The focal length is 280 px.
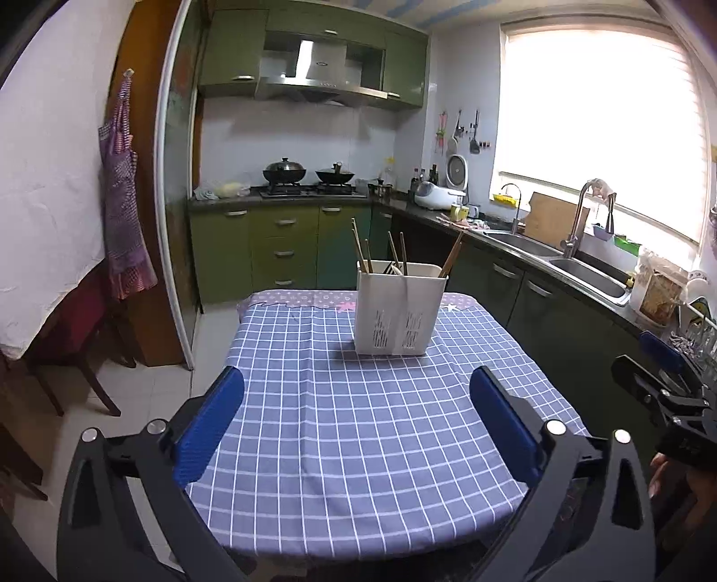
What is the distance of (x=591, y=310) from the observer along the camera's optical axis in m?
0.646

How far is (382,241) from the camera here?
6.264 feet

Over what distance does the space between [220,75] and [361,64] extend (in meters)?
1.305

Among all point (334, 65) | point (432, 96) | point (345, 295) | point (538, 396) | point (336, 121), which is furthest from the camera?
point (336, 121)

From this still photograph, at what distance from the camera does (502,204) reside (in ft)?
5.052

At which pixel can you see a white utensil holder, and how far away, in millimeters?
[400, 309], 448 millimeters

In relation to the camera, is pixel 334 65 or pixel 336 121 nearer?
pixel 334 65

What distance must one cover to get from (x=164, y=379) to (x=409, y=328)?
1.431 m

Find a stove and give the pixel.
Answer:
[309,190]

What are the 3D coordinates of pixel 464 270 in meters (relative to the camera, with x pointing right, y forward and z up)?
(0.505, 1.222, 0.105)

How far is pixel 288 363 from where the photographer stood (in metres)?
0.452

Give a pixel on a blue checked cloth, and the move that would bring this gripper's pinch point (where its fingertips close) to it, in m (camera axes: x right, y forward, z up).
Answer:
(358, 403), offset (0.004, 0.255, -0.128)

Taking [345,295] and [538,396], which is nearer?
[538,396]

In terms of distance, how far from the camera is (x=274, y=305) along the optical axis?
24.42 inches

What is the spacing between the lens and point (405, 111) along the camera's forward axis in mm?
2121

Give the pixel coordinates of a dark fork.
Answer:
(388, 267)

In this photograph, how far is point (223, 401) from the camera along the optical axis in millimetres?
87

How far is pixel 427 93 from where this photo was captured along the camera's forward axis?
5.953ft

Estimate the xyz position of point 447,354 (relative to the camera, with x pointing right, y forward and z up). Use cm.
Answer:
(17.5, 49.8, -11.8)

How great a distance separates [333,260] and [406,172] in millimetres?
1057

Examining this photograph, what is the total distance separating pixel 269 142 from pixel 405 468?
235.0 centimetres
